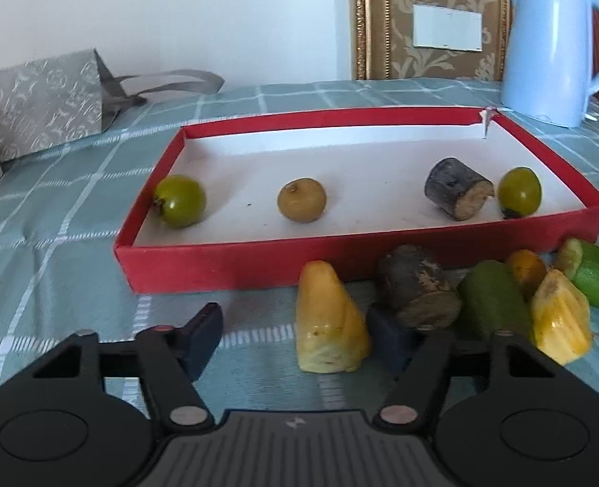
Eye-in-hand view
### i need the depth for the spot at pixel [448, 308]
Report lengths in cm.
About 14cm

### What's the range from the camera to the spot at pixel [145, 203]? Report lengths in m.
About 0.21m

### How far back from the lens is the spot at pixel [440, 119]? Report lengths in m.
About 0.33m

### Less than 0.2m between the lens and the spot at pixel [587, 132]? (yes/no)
No

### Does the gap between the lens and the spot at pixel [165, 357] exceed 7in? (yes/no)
No

